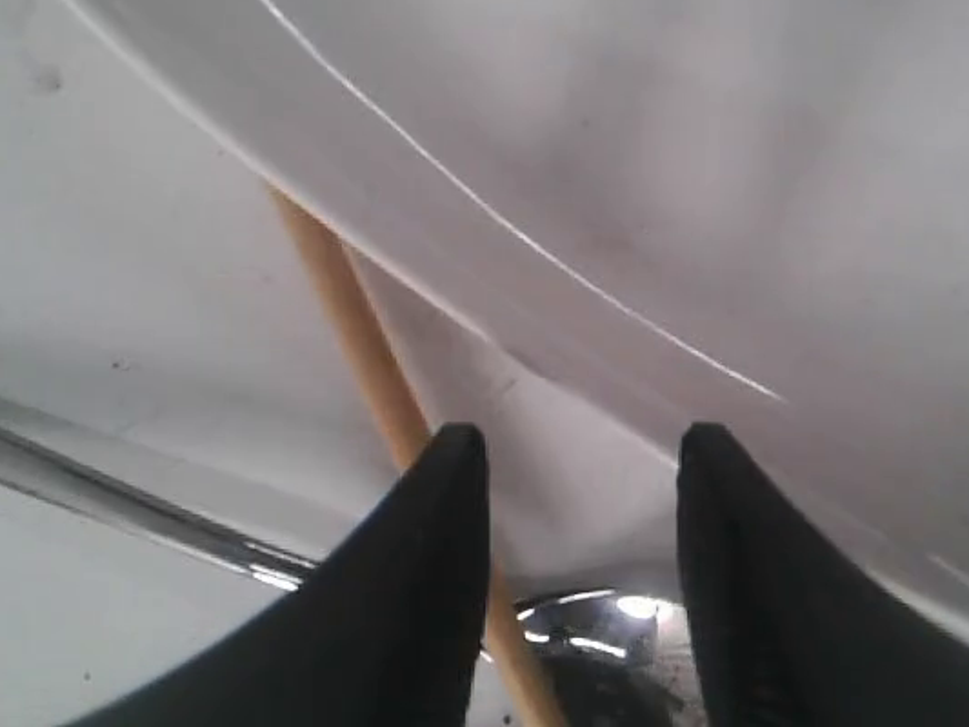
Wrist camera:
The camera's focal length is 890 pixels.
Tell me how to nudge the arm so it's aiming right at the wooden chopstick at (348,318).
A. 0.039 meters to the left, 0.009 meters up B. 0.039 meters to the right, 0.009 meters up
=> A.
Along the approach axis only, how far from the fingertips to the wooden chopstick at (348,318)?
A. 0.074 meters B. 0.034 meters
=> B.
